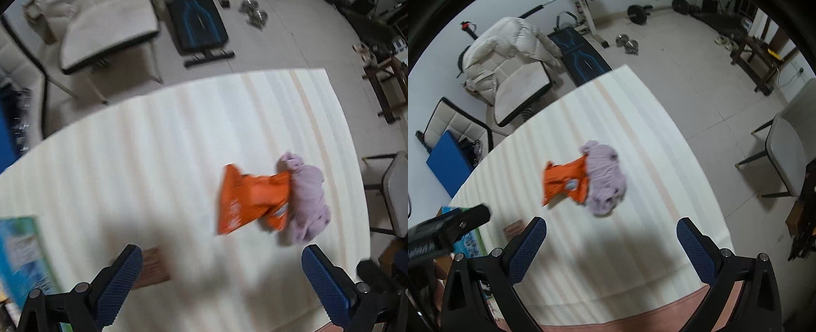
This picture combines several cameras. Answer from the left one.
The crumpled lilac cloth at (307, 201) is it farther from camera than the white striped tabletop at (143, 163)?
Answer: no
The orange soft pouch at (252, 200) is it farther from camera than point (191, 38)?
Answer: no
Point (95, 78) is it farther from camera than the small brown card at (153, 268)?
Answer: yes
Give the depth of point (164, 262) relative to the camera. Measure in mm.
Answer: 216 millimetres
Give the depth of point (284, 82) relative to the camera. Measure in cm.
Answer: 25.7 centimetres
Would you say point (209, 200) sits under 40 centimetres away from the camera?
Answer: yes
